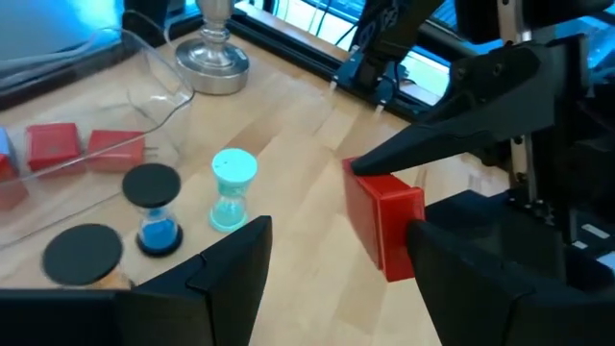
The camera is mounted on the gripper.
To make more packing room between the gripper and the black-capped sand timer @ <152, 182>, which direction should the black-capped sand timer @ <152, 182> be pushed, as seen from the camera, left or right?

left

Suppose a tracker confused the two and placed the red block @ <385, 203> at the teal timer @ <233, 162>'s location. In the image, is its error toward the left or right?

left

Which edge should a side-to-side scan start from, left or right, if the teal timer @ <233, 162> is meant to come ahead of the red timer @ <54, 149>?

right

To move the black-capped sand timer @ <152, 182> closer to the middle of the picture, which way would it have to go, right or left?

right

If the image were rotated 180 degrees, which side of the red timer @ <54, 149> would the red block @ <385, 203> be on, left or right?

left

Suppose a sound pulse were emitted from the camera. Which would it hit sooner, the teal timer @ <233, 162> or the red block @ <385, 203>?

the red block

